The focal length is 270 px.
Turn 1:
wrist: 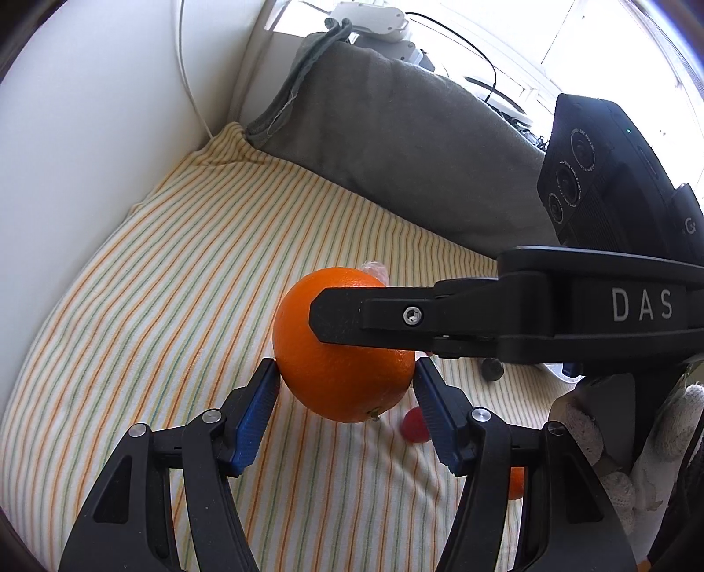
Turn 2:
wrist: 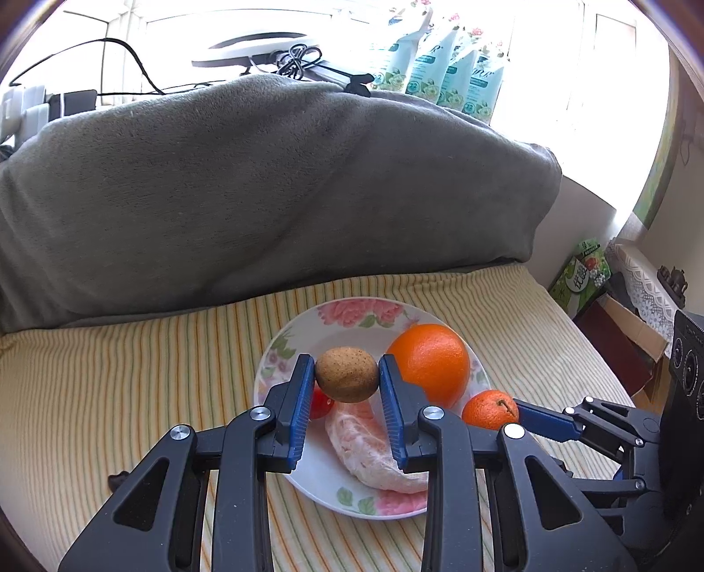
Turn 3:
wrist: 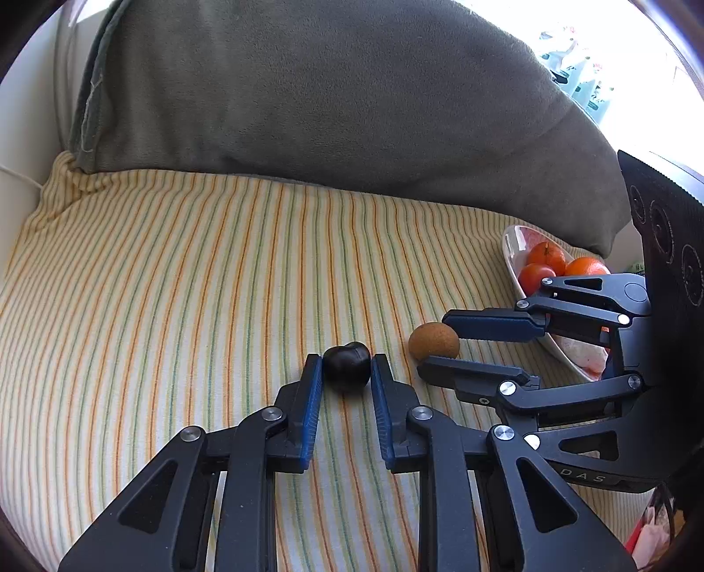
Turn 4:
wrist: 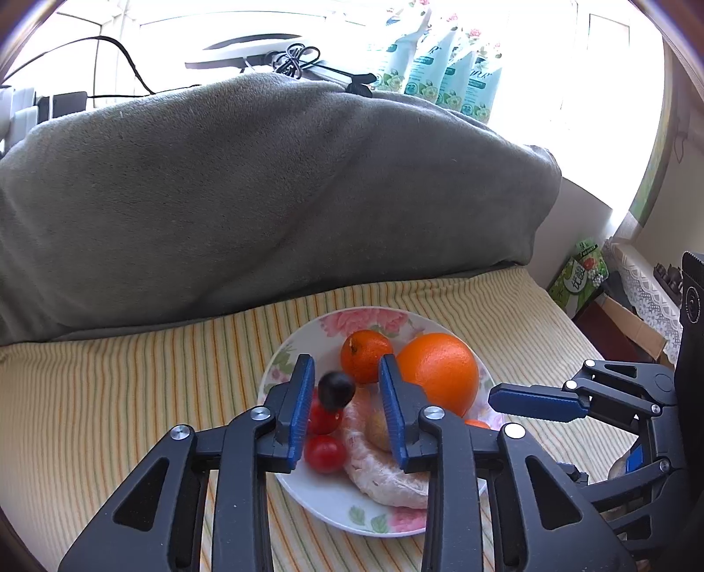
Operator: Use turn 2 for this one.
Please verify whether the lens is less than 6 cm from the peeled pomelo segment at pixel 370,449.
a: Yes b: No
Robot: b
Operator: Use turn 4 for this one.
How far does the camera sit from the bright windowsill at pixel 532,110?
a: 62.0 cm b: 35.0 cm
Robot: b
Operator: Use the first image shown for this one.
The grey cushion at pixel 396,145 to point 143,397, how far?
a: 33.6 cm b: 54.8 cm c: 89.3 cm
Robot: a
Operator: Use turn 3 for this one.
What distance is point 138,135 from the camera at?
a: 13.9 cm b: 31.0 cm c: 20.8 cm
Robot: a
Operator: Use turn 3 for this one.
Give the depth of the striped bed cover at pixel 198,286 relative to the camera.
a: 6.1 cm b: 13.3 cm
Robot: b
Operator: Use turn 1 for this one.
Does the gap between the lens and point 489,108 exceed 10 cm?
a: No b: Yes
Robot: b
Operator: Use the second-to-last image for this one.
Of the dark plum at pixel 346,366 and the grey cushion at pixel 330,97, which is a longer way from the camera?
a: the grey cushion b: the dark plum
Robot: a
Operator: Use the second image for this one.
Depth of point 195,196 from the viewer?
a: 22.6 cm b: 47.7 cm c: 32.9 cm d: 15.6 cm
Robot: d
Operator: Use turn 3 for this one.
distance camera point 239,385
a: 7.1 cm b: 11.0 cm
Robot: b
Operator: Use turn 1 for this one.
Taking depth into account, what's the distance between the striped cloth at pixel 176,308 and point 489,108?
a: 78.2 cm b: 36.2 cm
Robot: b
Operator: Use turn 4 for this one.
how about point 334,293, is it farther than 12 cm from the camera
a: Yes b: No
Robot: a
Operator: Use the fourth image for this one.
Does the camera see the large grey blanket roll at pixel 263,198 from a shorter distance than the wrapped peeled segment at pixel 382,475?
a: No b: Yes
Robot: a
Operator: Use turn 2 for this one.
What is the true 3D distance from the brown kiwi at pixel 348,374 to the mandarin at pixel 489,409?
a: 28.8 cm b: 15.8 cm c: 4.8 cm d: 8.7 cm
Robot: d
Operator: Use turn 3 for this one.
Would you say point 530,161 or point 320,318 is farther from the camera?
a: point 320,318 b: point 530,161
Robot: b
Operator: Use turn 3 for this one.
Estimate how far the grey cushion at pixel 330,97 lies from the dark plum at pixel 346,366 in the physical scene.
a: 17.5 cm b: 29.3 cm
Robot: a
